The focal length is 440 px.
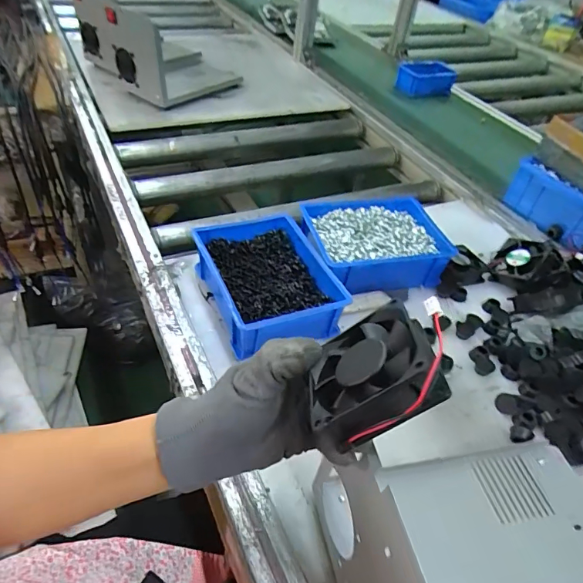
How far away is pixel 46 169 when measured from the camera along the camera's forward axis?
981 mm

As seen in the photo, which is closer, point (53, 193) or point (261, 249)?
point (261, 249)

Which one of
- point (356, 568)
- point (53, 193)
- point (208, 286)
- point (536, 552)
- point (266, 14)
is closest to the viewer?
point (356, 568)

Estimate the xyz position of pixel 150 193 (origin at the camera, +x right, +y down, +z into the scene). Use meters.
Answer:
(-0.260, -0.178, 0.814)

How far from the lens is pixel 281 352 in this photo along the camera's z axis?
26.5cm

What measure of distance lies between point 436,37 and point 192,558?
5.875 feet

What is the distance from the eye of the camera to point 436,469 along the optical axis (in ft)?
1.37

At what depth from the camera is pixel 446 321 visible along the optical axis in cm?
59.2

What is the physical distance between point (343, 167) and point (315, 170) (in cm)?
6.9

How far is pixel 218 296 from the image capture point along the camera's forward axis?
23.07 inches

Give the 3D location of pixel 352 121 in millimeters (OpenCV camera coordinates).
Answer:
(147, -413, 1123)

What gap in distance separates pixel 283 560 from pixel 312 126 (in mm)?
957

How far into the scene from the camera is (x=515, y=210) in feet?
2.80

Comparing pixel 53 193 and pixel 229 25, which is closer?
pixel 53 193

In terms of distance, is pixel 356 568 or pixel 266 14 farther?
pixel 266 14

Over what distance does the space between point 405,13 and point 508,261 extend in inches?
46.47

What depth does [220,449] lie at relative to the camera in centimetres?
27.1

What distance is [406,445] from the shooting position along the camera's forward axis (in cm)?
48.0

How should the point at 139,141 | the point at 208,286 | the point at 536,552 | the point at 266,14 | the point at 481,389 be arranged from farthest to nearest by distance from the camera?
1. the point at 266,14
2. the point at 139,141
3. the point at 208,286
4. the point at 481,389
5. the point at 536,552

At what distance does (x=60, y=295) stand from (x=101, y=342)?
0.633ft

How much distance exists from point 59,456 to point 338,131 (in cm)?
99.1

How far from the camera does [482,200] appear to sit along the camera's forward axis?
34.10 inches

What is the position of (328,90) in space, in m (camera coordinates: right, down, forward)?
(0.092, -0.503, 1.161)
